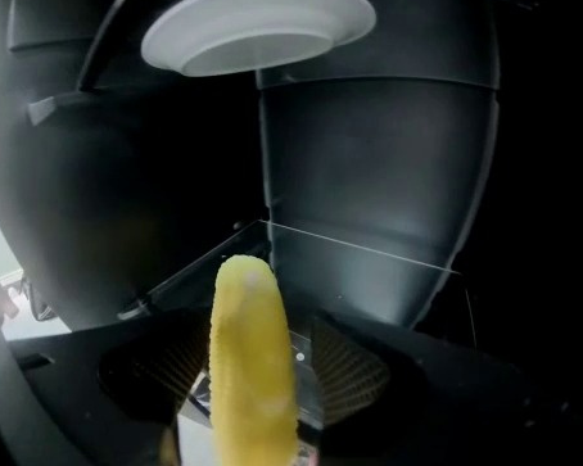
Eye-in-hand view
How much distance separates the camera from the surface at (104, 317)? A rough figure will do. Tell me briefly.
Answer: In camera coordinates, the surface at (104, 317) has a depth of 14 cm.
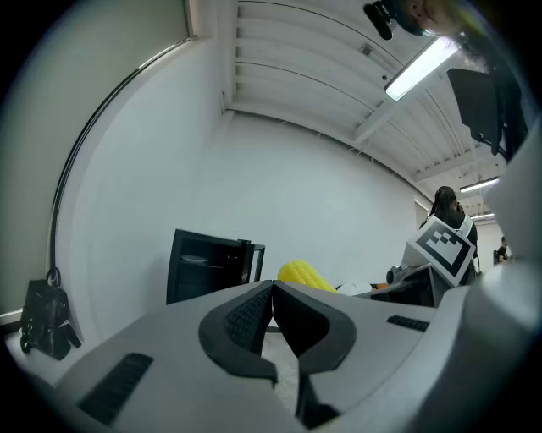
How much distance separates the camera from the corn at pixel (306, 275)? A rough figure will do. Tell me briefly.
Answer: In camera coordinates, the corn at pixel (306, 275) has a depth of 14 cm.
